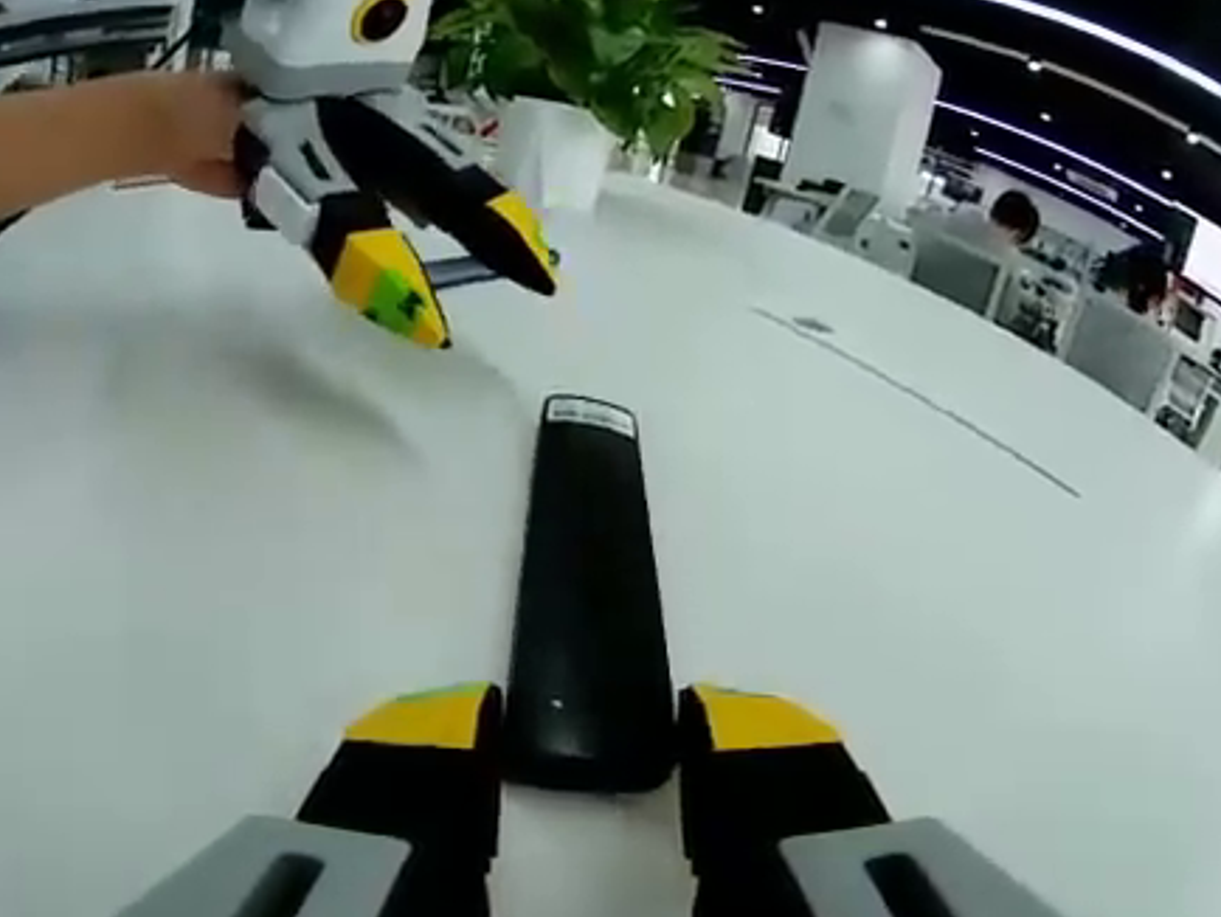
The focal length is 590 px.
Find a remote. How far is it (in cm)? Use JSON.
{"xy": [589, 594], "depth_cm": 14.0}
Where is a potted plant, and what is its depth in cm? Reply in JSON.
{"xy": [575, 68], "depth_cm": 54.2}
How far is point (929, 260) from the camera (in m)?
2.047
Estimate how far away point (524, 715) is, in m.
0.111
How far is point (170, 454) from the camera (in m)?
0.166
